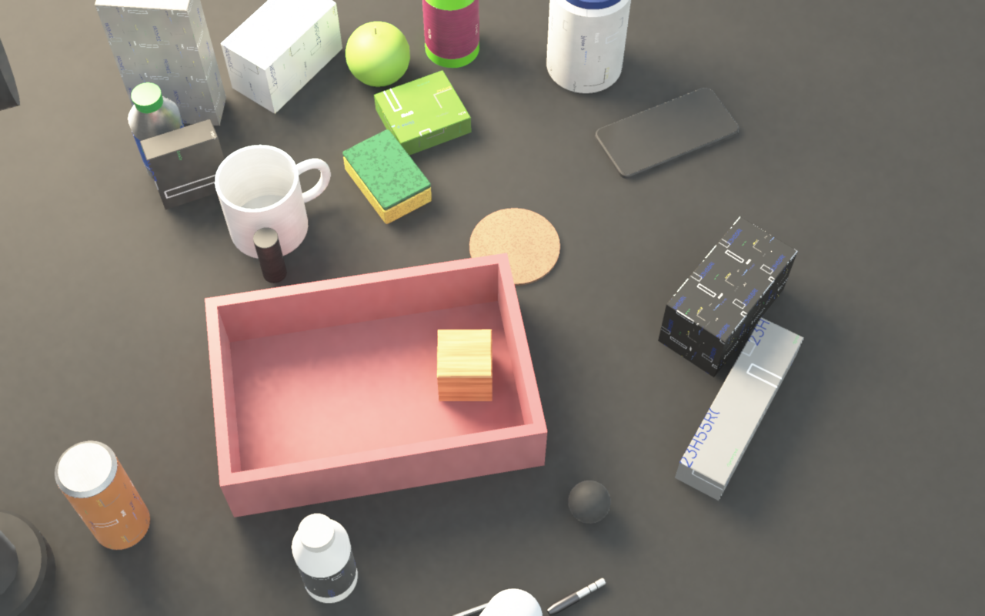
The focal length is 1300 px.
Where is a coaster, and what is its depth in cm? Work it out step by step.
Location: (519, 241)
Opposite edges: (481, 220), (553, 267)
Span in the image = √((553 - 481)² + (267 - 220)²) = 86 px
Actual span ≈ 9.5 cm
Distance = focal length × actual span / span in the image = 1300 × 9.5 / 86 = 143.6 cm
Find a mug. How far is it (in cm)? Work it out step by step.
Location: (264, 188)
Opposite edges: (251, 256), (280, 150)
Span in the image = √((280 - 251)² + (256 - 150)²) = 110 px
Actual span ≈ 11.5 cm
Distance = focal length × actual span / span in the image = 1300 × 11.5 / 110 = 135.9 cm
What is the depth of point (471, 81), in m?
1.50
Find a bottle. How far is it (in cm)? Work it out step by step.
Location: (325, 559)
Opposite edges: (297, 565), (351, 550)
Span in the image = √((351 - 297)² + (565 - 550)²) = 56 px
Actual span ≈ 4.8 cm
Distance = focal length × actual span / span in the image = 1300 × 4.8 / 56 = 111.4 cm
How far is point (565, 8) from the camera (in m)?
1.39
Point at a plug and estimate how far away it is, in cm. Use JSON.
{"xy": [573, 597], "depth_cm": 118.0}
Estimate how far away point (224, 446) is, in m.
1.19
